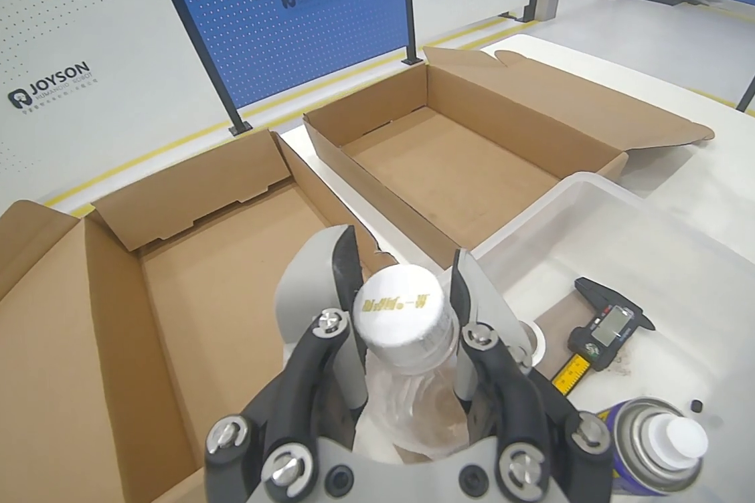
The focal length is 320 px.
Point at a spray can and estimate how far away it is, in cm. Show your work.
Position in the image: (661, 447)
Edges: (646, 397), (666, 494)
Size in pixels = √((666 − 646)² + (494 − 397)²) = 99 px
Physical size ≈ 4.4 cm
Distance = focal length × physical size / size in pixels = 320 × 4.4 / 99 = 14.2 cm
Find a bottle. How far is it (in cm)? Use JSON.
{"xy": [405, 320], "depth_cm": 11.1}
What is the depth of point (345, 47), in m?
2.251
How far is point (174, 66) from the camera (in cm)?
172.8
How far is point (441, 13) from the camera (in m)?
2.504
